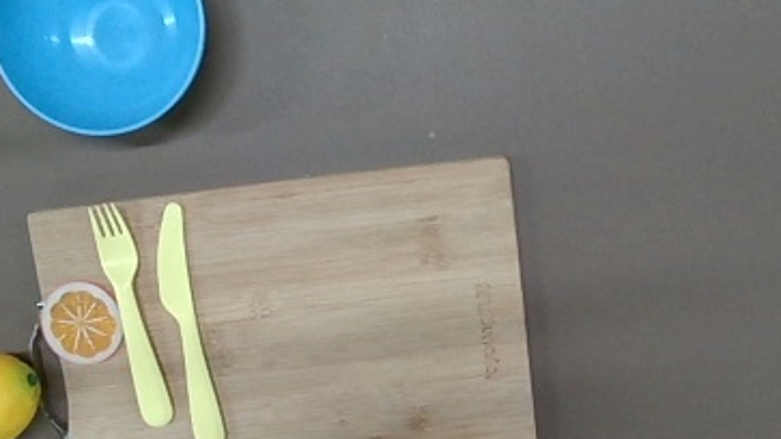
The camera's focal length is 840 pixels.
[request] Which of the wooden cutting board at (360, 310) or the orange at (78, 317) would leave less free room in a box after being packed?
[reply] the wooden cutting board
[request] If every pixel's y were replaced by height minus y, which side would the orange at (78, 317) land on, left or right?
[reply] left
[request] If only a small patch of counter is free, is the orange at (78, 317) the worse one to put there rather than the wooden cutting board at (360, 310)?
[reply] no
